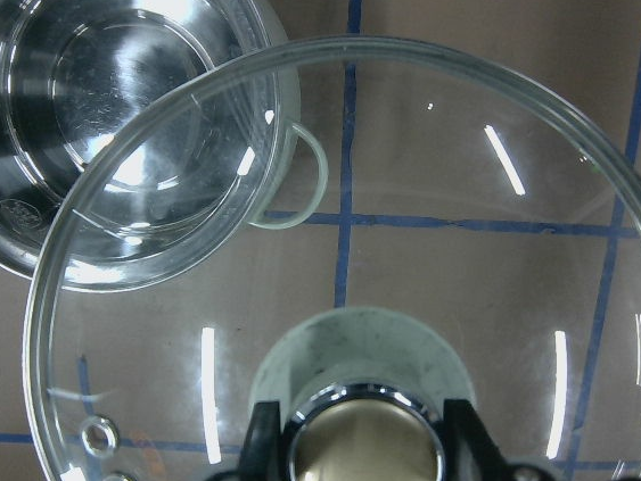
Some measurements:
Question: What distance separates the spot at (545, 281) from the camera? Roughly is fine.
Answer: Approximately 468 millimeters.

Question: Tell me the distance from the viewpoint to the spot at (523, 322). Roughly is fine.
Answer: Approximately 479 millimeters.

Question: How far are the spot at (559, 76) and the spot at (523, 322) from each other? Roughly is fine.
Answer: Approximately 216 millimeters.

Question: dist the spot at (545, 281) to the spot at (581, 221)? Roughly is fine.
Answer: Approximately 61 millimeters.

